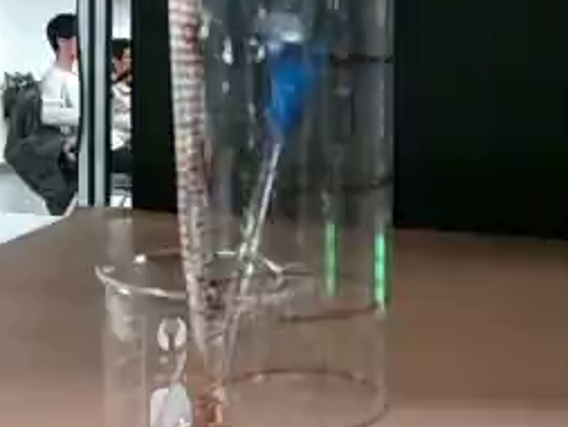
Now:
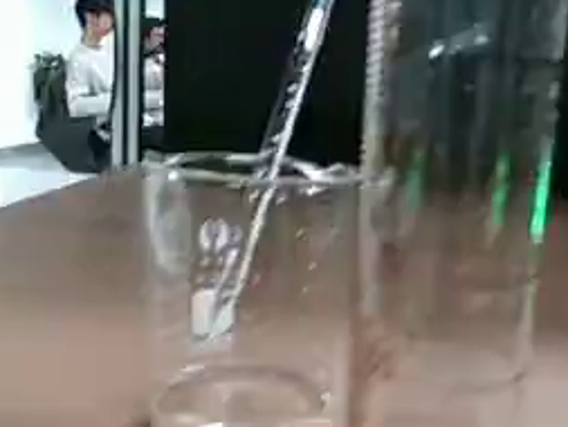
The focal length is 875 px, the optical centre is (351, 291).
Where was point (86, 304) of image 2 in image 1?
[45, 380]
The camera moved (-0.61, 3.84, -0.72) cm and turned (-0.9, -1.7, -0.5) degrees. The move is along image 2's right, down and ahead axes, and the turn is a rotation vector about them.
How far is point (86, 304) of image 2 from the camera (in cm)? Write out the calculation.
In image 1: (45, 380)
Lens distortion: small
Without the rotation = (45, 380) rotated by (0.9, 1.7, 0.5) degrees = (74, 363)
Shift in y = 363 − 304 = 59 px
Pixels from centre = 363 − 291 = 72 px
Depth = (focal length × move down − pixels from centre × move ahead) ÷ shift = (875 × 3.84 − 72 × (-0.72)) ÷ 59 = (3360 − (-51.84)) ÷ 59 = 3411.84 ÷ 59 = 57.8 cm
